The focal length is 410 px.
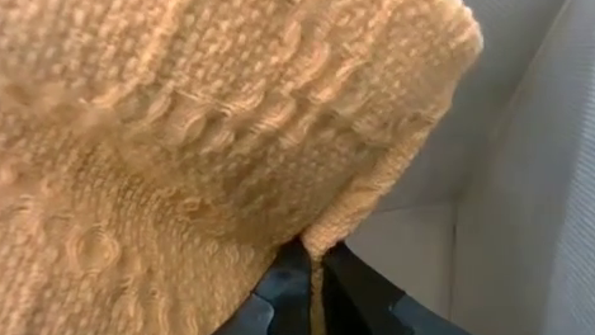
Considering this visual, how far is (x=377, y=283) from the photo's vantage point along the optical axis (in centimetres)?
7.5

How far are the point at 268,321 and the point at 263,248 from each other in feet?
0.145

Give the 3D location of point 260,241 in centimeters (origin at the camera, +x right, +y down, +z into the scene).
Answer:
(-1.0, 1.9, 10.4)

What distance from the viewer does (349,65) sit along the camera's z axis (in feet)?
0.278

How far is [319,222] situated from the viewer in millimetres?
100

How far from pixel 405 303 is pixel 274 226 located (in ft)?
0.139

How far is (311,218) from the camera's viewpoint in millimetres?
102

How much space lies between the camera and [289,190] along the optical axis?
0.097 m

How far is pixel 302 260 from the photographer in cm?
8.6

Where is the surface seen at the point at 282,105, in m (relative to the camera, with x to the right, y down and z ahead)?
(-0.003, -0.013, 0.086)

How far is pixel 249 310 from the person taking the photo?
64mm

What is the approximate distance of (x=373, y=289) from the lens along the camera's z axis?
0.073 metres

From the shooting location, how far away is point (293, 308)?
65mm

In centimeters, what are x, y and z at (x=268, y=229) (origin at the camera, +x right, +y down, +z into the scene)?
(-0.7, 1.6, 10.2)
